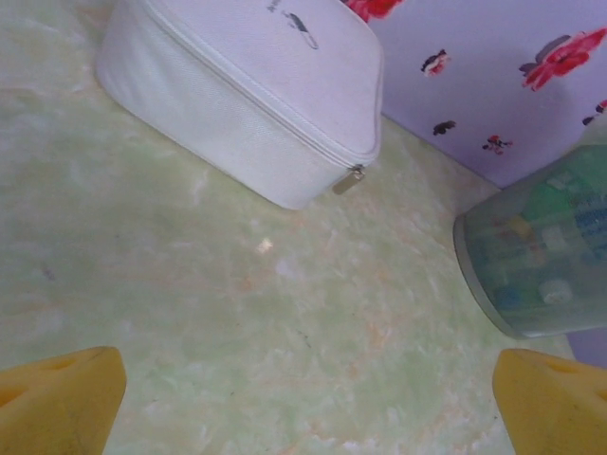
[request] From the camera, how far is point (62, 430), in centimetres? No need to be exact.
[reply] From where the picture was taken, point (62, 430) is about 7 cm away.
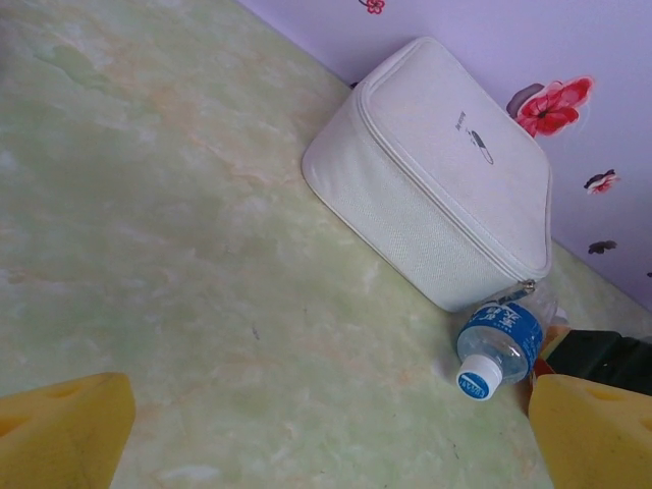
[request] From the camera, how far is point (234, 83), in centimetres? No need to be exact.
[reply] From where the picture was taken, point (234, 83) is about 37 cm away.
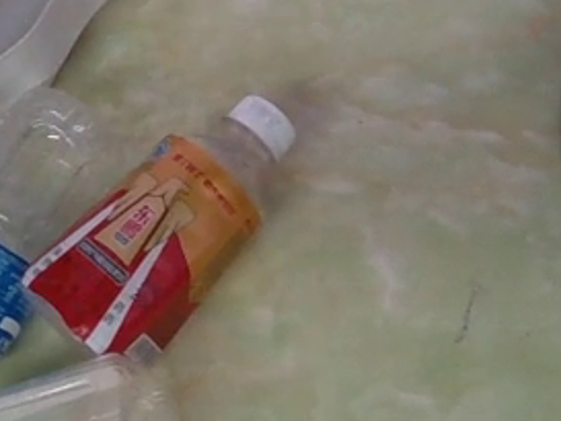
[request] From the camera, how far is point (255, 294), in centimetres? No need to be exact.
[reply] From where the picture was taken, point (255, 294) is about 36 cm away.
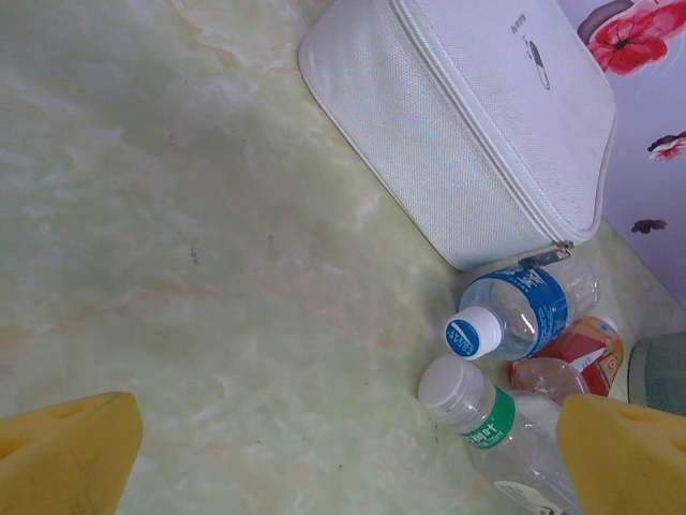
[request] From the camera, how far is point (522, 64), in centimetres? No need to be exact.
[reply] From where the picture was taken, point (522, 64) is about 29 cm away.
